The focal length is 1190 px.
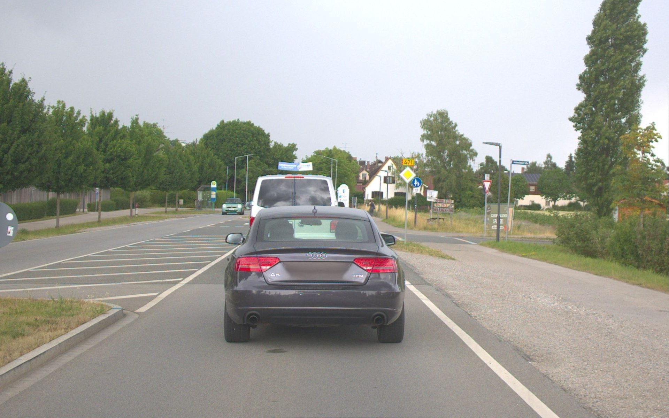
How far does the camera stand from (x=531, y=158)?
49519 mm

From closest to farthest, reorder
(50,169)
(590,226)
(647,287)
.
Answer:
(647,287)
(590,226)
(50,169)

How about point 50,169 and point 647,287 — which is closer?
point 647,287

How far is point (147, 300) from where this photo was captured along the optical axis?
1703 cm

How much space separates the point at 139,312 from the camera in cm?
1517

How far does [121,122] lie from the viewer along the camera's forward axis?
76110mm

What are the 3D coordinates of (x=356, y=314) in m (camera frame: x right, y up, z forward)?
(0.22, -1.00, 11.04)

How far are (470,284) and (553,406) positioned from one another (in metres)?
13.1

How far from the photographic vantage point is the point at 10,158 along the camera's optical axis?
168 feet

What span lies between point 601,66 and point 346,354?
50.5 m

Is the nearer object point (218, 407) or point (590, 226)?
point (218, 407)

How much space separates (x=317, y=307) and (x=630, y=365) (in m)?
3.10

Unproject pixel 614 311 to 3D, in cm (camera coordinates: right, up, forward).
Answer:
(431, -162, 1825)

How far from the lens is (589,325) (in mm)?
15282

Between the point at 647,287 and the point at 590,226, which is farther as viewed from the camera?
the point at 590,226

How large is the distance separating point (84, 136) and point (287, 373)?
55.9 meters

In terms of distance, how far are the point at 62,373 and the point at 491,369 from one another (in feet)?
12.3

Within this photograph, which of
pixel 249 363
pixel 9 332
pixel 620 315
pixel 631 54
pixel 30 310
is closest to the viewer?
pixel 249 363

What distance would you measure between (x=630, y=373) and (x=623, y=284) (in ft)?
48.3

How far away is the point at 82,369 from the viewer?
1029 centimetres

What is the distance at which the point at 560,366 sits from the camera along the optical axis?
11.2 m

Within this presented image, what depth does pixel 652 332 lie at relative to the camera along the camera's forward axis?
50.4ft

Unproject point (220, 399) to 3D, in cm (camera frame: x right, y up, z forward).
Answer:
(-83, -143, 886)
